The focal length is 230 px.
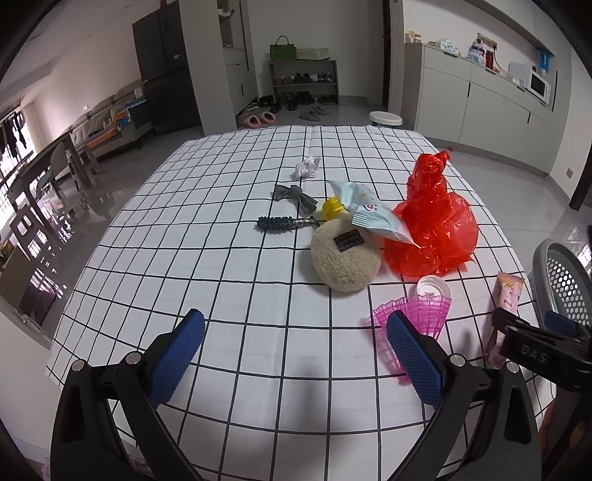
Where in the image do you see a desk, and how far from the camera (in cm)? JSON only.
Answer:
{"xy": [229, 266], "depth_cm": 24.4}

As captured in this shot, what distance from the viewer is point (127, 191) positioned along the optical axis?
1.46 meters

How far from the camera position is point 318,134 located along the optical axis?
0.49 meters

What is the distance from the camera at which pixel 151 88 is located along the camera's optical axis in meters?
1.80

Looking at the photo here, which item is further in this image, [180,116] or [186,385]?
[180,116]

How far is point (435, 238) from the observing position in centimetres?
19.4

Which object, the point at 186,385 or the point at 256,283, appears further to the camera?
the point at 256,283

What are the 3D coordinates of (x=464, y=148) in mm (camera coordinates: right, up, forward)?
(1406, 832, 1371)

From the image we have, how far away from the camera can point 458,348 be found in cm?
15.7

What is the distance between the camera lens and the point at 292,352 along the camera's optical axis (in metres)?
0.18

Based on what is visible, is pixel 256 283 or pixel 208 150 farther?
pixel 208 150

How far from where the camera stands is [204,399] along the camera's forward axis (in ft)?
0.48

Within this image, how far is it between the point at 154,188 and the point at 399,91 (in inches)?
77.15

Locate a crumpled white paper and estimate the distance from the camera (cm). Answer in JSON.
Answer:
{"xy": [307, 167], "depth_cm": 33.8}

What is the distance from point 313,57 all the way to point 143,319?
279.2cm

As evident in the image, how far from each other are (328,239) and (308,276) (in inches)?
1.81

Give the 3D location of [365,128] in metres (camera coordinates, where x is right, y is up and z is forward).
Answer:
(0.176, 0.304, 0.505)

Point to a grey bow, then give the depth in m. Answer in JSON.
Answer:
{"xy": [295, 197], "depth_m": 0.304}

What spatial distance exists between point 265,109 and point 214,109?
2.223ft

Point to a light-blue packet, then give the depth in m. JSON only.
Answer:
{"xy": [372, 213], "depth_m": 0.182}

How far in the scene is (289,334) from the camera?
7.43 inches
